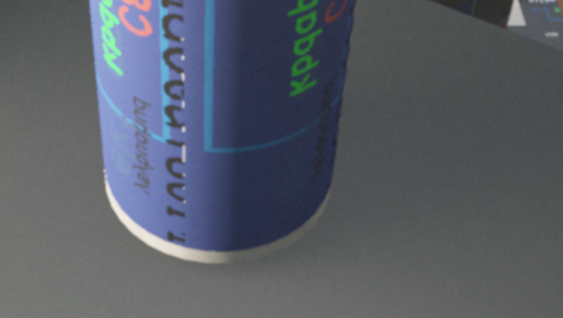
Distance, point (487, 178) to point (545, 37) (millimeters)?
307 mm

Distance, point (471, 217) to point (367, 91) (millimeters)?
58 mm

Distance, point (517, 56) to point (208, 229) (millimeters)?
139 mm

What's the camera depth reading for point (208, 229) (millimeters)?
323 mm

